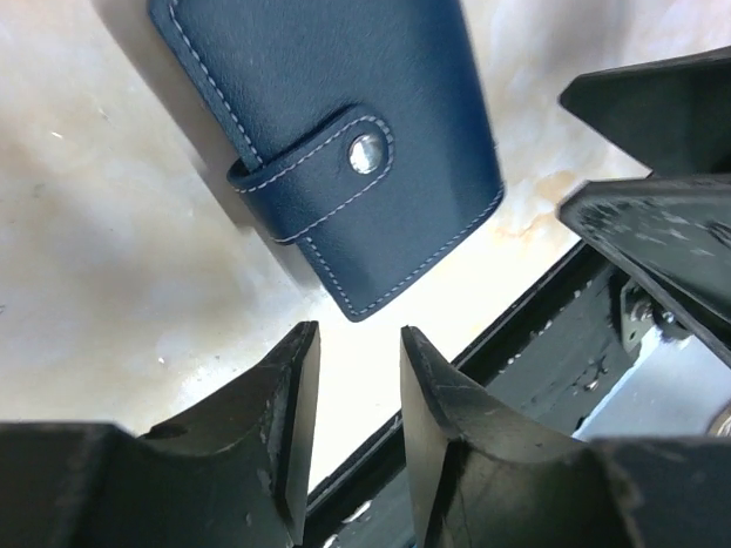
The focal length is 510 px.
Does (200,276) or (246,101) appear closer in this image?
(246,101)

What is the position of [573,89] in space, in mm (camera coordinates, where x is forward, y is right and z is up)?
(179, 73, 65)

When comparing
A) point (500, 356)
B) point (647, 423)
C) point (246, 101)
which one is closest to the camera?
point (246, 101)

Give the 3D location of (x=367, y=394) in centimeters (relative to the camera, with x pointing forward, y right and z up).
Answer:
(20.1, 0.1, -4.8)

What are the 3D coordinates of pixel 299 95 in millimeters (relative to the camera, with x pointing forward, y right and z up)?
(115, -15, 41)

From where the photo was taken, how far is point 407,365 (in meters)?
0.113

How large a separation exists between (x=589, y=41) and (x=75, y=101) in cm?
18.6

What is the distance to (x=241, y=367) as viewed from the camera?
0.517 ft

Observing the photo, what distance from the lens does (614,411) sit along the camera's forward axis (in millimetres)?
375

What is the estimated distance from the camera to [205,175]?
0.418ft

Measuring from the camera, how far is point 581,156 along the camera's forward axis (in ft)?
0.749

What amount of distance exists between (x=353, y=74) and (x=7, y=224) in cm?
8.4

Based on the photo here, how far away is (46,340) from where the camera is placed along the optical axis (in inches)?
4.69

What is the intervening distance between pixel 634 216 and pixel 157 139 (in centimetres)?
12.2

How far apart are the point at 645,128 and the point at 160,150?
163mm

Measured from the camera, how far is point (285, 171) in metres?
0.119

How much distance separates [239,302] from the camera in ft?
0.486

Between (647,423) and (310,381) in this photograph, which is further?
(647,423)

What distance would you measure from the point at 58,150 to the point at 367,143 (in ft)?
0.229

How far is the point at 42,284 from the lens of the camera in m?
0.114

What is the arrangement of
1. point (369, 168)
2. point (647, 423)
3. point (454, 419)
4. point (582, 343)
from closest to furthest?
point (454, 419) < point (369, 168) < point (582, 343) < point (647, 423)

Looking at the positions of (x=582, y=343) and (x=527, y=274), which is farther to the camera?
(x=582, y=343)

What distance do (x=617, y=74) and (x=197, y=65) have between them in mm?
141
